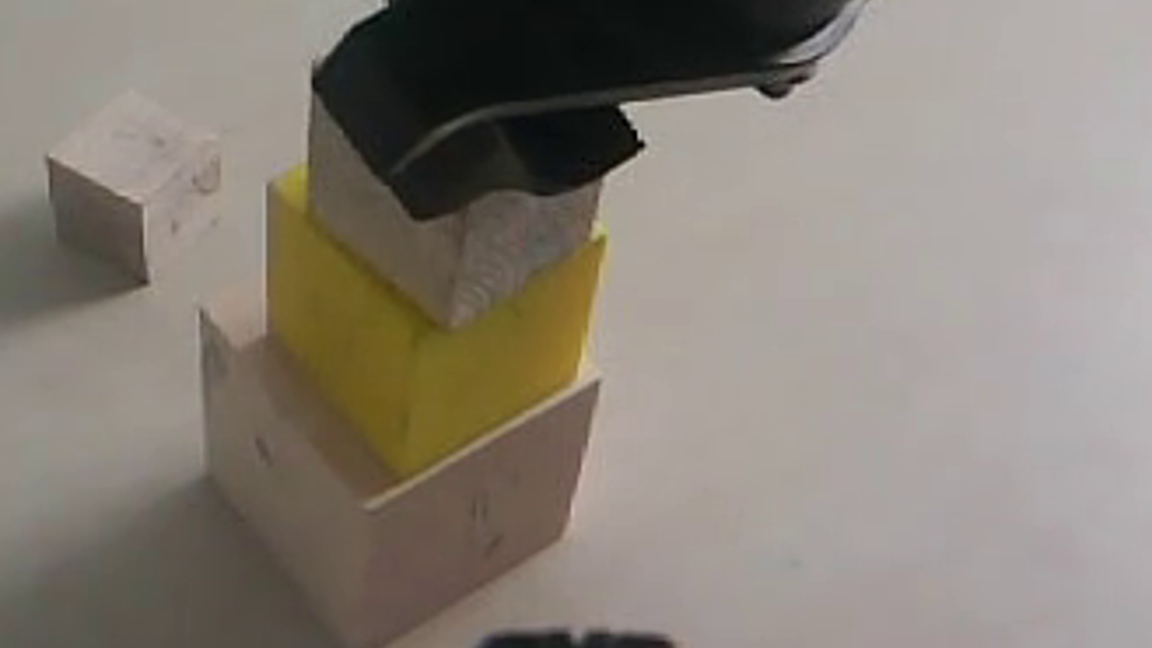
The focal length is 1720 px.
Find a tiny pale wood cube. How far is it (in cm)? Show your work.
Location: (134, 180)
Opposite edges: (60, 145), (204, 226)
Size in the image = sqrt((204 - 60)^2 + (226 - 145)^2) = 165 px
Physical size: about 5.3 cm
Depth = focal length * physical size / size in the image = 1720 * 5.3 / 165 = 55.2 cm
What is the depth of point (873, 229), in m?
0.63
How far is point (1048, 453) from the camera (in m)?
0.57
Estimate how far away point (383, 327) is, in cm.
40.3
